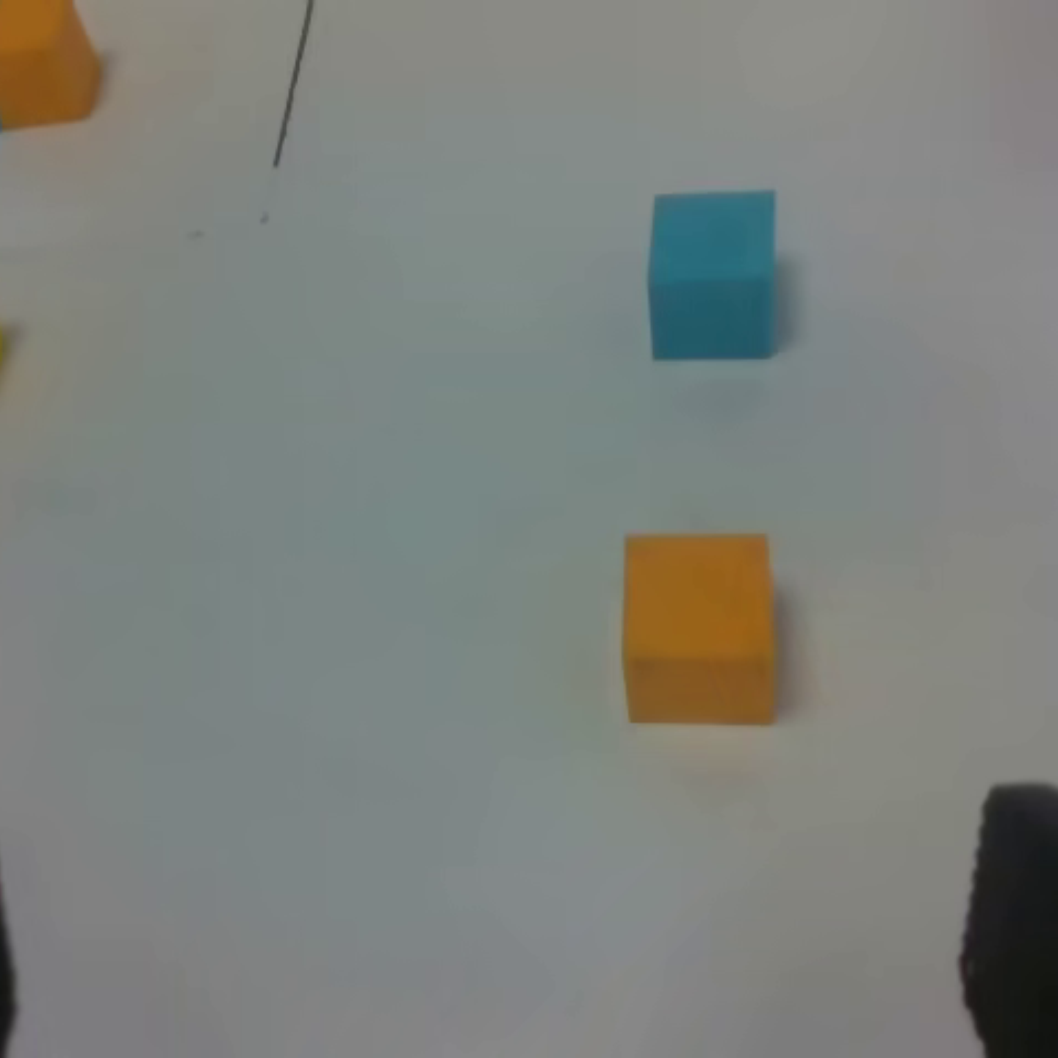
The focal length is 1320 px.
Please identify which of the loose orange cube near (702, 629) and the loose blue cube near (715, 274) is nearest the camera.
the loose orange cube
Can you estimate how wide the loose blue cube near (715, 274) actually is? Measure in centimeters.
4.0 cm
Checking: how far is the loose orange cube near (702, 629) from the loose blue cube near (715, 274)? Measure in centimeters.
13.4 cm
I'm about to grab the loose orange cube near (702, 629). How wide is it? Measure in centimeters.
3.9 cm
